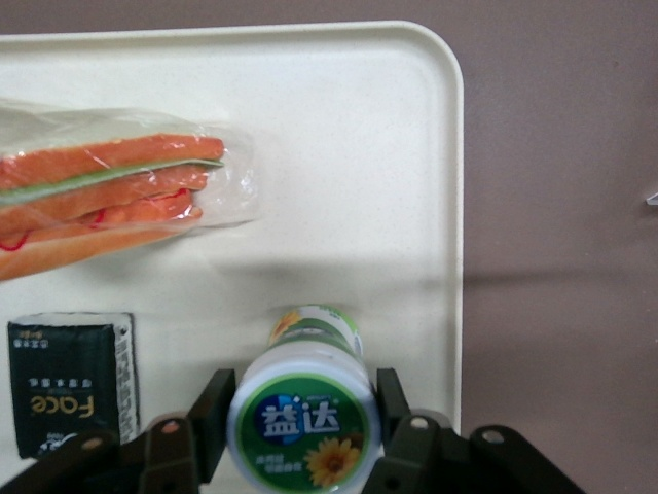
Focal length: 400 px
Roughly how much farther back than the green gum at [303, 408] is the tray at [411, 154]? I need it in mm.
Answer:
80 millimetres
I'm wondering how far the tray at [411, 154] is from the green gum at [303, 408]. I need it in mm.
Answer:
141 millimetres
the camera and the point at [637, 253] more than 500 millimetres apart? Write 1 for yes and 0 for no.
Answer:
0
